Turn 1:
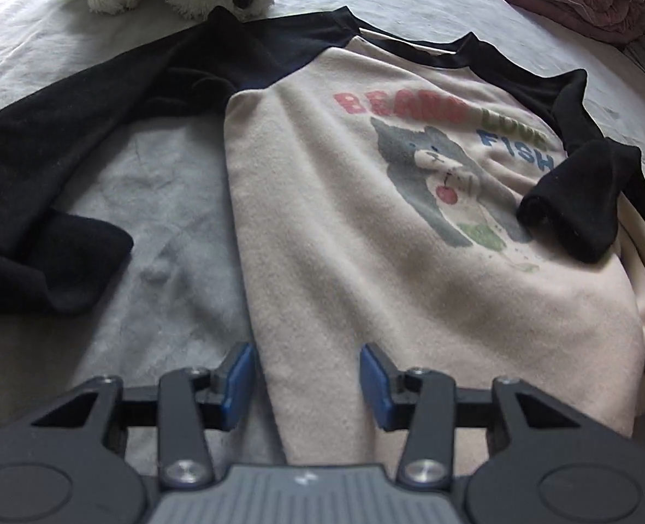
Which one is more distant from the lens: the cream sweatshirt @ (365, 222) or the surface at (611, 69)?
The surface at (611, 69)
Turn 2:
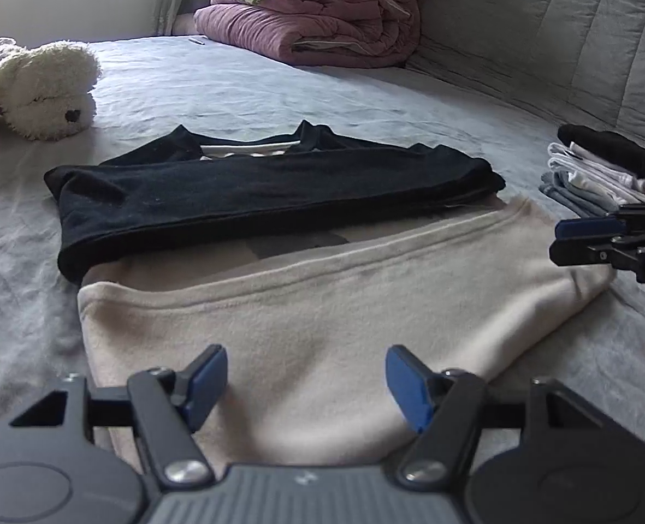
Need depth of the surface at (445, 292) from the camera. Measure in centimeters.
24.4 cm
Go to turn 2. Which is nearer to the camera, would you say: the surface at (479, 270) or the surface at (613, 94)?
The surface at (479, 270)
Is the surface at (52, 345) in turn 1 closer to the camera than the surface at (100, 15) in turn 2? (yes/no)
Yes
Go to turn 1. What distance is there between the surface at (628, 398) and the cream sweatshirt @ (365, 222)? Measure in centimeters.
16.4 cm
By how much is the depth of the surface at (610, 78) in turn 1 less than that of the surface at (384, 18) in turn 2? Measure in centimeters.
49.5 cm
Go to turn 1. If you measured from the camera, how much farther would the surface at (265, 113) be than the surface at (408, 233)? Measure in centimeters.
3.2 cm
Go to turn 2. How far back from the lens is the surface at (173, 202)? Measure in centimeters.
26.3 cm
